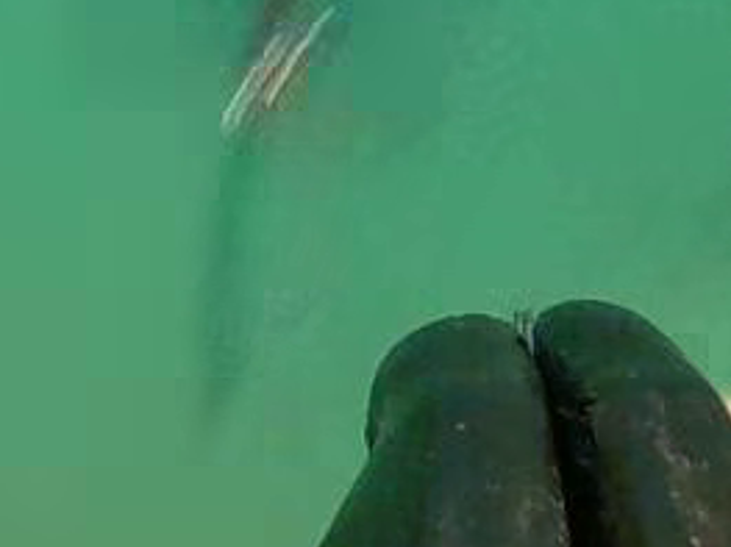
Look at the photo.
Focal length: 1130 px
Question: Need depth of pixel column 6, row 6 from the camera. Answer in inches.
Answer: 5.8 in.

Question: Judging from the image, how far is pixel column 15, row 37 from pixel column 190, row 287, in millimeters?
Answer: 41 mm.

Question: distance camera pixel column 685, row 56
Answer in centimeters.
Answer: 14.5 cm.

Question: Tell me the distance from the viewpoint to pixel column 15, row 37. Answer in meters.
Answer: 0.149 m.

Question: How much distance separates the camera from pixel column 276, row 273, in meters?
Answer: 0.161 m.

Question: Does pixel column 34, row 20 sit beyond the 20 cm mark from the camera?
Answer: No.

